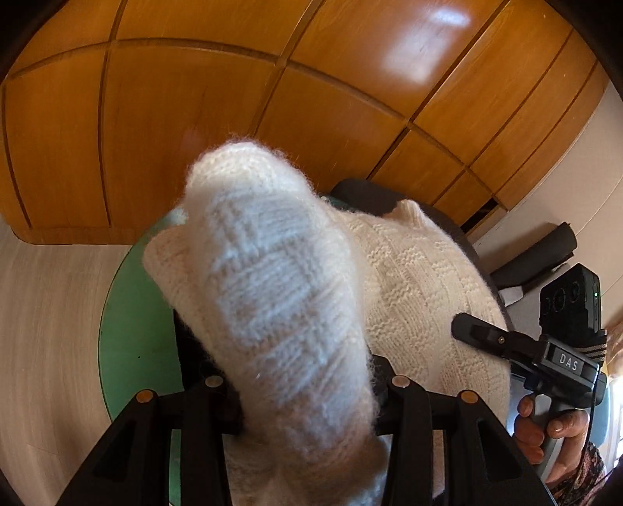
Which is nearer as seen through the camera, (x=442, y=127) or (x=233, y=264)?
(x=233, y=264)

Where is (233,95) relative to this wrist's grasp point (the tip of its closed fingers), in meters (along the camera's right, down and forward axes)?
(-0.174, -0.447, 0.312)

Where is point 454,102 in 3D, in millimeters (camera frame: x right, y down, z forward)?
(455, -510, 498)

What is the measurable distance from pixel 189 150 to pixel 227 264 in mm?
633

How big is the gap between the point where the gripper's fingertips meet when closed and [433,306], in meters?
0.08

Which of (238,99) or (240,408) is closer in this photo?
(240,408)

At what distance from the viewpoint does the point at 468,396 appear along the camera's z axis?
0.06 meters

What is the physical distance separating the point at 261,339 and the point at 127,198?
801 millimetres

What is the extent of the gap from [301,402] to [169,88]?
2.067ft

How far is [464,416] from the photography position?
0.05m

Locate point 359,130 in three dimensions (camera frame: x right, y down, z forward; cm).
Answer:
(15.2, -39.0, 58.7)

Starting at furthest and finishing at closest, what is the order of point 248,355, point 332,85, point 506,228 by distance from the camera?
point 506,228 > point 332,85 > point 248,355

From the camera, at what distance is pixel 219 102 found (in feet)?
1.48

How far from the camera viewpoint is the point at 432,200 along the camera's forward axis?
89.8cm

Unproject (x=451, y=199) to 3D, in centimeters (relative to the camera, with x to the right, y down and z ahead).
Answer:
(65.4, -31.5, 90.7)

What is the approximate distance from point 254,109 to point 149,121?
274 millimetres

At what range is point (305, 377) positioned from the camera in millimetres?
63

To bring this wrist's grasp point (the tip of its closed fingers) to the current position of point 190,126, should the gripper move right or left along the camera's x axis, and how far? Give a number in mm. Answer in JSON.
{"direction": "left", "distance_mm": 292}

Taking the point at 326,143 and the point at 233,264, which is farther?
the point at 326,143

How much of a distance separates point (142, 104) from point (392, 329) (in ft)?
2.16

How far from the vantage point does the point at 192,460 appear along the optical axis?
0.136 feet

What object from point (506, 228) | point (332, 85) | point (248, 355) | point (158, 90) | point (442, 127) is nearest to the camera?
point (248, 355)

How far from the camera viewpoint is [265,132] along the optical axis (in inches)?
21.63

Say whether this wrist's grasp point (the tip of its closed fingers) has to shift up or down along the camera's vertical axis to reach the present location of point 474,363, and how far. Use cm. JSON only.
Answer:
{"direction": "down", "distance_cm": 2.8}

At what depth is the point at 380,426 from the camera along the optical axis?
0.216 feet

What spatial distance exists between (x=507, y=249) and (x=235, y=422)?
1.68 m

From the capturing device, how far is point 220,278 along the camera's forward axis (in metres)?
0.07
